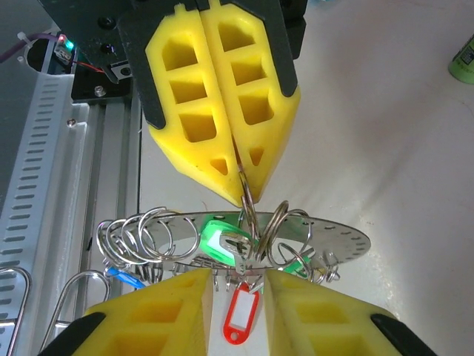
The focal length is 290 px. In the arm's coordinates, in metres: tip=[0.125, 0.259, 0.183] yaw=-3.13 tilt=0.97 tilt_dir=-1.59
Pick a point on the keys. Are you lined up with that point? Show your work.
Keys: at (221, 239)
Where the gripper would land, going straight down: (226, 316)
Error right in the image ≈ -0.007 m
Error up in the image ≈ 0.017 m
Image right, in the arm's axes = (cos(yaw), sin(yaw)) = (cos(-3.13), sin(-3.13)) = (-1.000, -0.012)
Image up, in the arm's axes = (-sin(yaw), cos(yaw)) = (0.012, -1.000)
Move = error right · image right + error up · image up = -0.007 · (-1.000, -0.012) + 0.017 · (0.012, -1.000) = (0.007, -0.017) m
Target = tip + move = (0.125, 0.259) + (0.007, -0.017) = (0.132, 0.242) m
Distance to move = √(0.007² + (-0.017)²) = 0.018 m
Lined up (within 0.02 m)? 0.018 < 0.02, so yes
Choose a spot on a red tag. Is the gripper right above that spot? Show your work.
Red tag: at (239, 320)
Where the gripper would land, going straight down: (226, 316)
Error right in the image ≈ 0.011 m
Error up in the image ≈ -0.002 m
Image right, in the arm's axes = (cos(yaw), sin(yaw)) = (cos(-3.13), sin(-3.13)) = (-1.000, -0.012)
Image up, in the arm's axes = (-sin(yaw), cos(yaw)) = (0.012, -1.000)
Move = error right · image right + error up · image up = 0.011 · (-1.000, -0.012) + (-0.002) · (0.012, -1.000) = (-0.011, 0.002) m
Target = tip + move = (0.125, 0.259) + (-0.011, 0.002) = (0.114, 0.261) m
Distance to move = √((-0.011)² + 0.002²) = 0.011 m
Lined up (within 0.02 m)? 0.011 < 0.02, so yes
